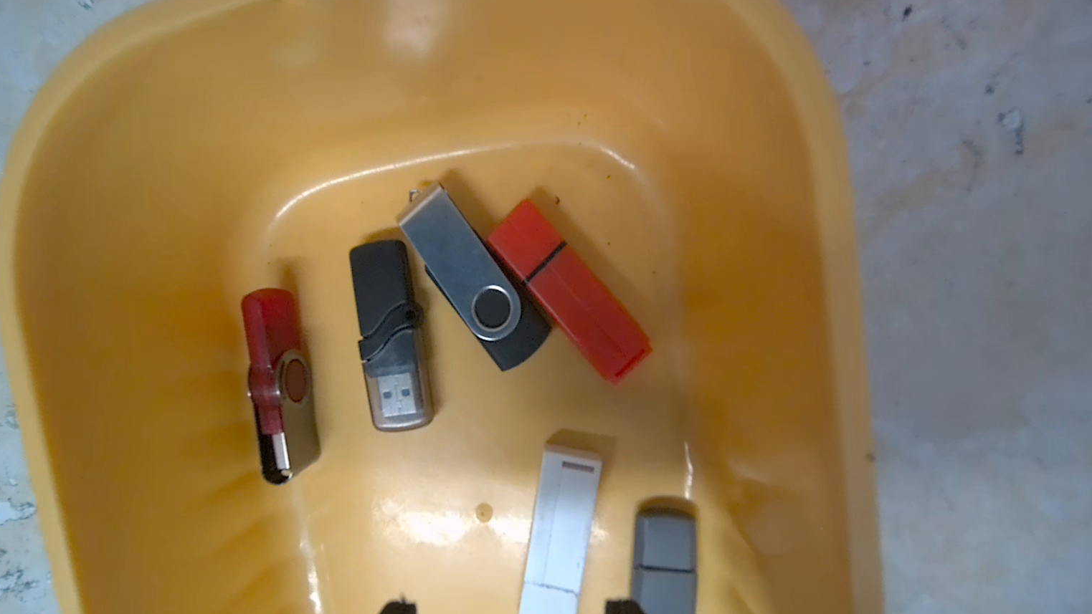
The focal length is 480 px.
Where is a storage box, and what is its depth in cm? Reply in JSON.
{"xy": [143, 270], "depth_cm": 12.0}
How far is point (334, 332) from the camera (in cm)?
15.5
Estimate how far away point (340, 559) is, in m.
0.163
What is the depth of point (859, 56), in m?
0.132
